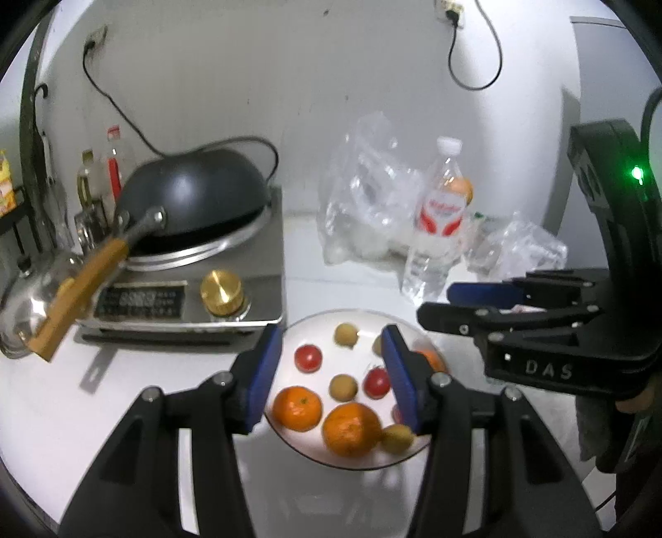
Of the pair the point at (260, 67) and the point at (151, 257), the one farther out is the point at (260, 67).
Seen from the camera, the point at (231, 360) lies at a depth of 25.1 cm.
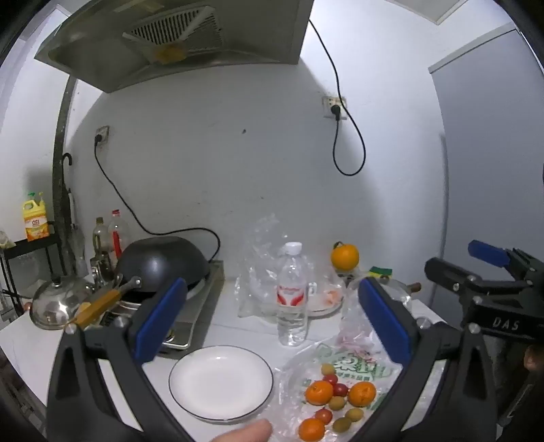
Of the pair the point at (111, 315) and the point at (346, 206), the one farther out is the point at (346, 206).
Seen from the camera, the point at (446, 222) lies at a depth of 73.3 cm.
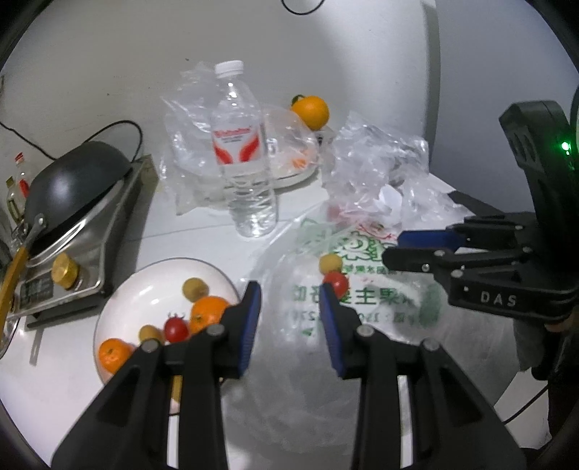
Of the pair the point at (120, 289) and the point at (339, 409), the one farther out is the point at (120, 289).
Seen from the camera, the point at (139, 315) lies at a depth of 20.1 cm.
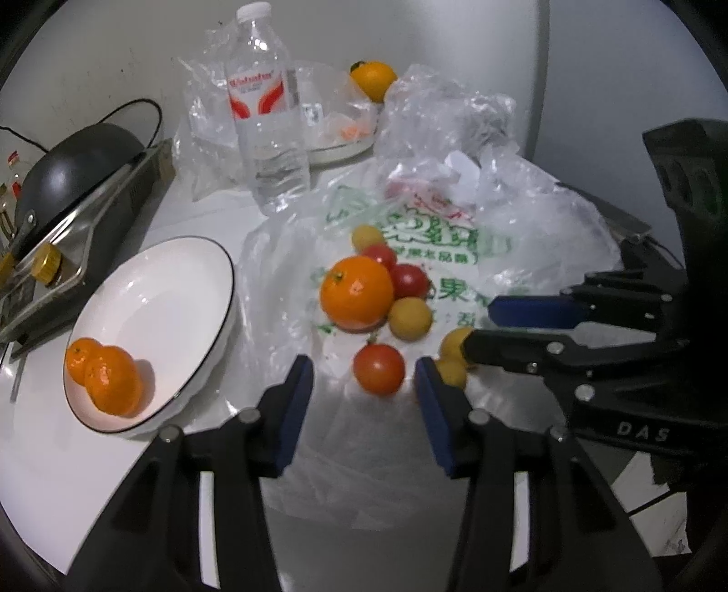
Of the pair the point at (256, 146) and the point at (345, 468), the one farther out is the point at (256, 146).
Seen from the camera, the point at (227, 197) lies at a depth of 32.4 cm.
